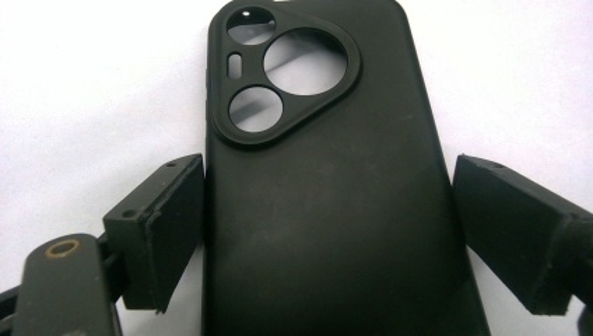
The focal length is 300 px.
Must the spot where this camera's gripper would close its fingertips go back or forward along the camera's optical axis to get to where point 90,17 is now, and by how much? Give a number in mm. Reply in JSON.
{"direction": "forward", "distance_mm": 20}

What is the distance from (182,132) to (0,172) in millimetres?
65

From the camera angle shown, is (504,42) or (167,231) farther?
(504,42)

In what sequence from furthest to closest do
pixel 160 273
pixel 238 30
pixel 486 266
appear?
pixel 238 30 → pixel 486 266 → pixel 160 273

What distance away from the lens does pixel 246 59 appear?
9.9 cm

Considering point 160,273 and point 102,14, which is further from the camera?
point 102,14

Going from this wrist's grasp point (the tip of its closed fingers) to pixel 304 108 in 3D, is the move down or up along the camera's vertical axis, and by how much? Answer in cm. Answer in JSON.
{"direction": "up", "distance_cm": 2.0}

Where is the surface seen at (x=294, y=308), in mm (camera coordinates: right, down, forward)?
(-1, 36, 77)

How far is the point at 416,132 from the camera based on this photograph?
9.1 centimetres

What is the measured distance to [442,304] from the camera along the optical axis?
0.076 metres

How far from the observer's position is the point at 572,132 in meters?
0.111

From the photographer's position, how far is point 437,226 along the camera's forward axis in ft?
0.269

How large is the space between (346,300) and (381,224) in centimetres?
2.2

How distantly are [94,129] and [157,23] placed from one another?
0.176 ft

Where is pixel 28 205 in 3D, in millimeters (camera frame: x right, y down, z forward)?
(-91, 13, 103)

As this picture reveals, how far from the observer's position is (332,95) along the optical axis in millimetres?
93

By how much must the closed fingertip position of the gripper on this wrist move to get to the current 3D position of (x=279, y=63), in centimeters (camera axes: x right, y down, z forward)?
(-1.7, -4.4, 1.0)

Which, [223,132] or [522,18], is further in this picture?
[522,18]

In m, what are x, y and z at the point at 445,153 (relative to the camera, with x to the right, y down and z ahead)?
(0.053, -0.005, 0.108)

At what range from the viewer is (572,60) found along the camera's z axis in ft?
0.399

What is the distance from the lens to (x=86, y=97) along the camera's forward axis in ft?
0.386

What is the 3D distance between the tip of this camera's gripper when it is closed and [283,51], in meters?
0.053

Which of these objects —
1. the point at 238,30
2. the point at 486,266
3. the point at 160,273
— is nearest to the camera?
the point at 160,273

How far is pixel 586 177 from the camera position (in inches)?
4.12

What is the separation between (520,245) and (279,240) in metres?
0.057

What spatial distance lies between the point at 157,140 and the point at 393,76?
0.280 feet

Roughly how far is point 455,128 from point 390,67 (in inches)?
1.41
